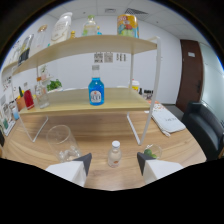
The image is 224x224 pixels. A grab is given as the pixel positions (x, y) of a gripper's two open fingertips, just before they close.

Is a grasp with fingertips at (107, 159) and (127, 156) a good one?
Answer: No

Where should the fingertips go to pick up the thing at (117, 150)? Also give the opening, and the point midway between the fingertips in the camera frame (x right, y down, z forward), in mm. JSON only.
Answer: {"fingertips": [[103, 154], [126, 150]], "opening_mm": 59, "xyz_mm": [8, 99, 200]}

